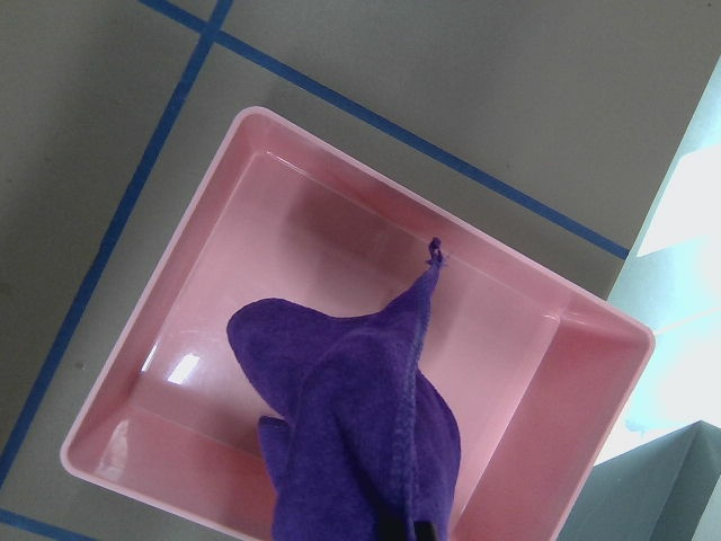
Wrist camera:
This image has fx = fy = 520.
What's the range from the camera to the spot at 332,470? approximately 0.153 m
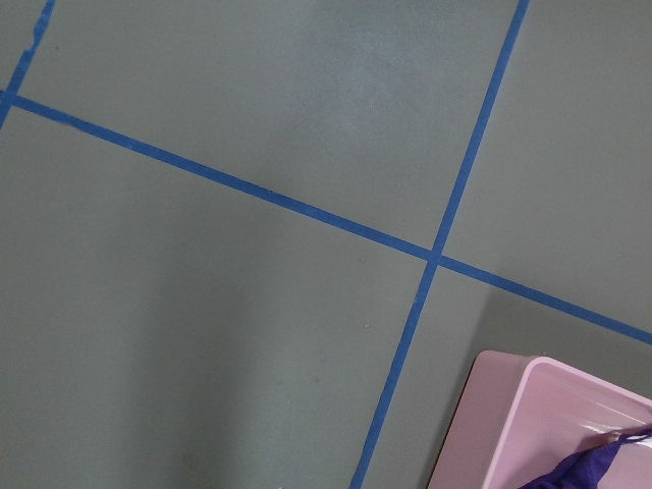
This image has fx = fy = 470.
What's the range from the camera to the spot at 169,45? approximately 0.422 m
